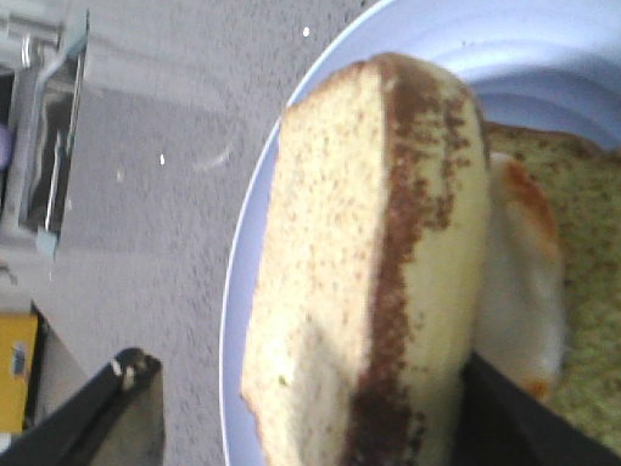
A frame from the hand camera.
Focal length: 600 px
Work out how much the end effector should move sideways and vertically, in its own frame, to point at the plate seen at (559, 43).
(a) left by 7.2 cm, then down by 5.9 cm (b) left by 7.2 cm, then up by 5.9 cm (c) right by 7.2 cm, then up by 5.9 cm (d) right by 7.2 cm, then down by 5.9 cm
(c) right by 7.2 cm, then up by 5.9 cm

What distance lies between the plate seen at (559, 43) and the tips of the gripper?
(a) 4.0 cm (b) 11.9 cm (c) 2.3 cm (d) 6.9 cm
(b) 11.9 cm

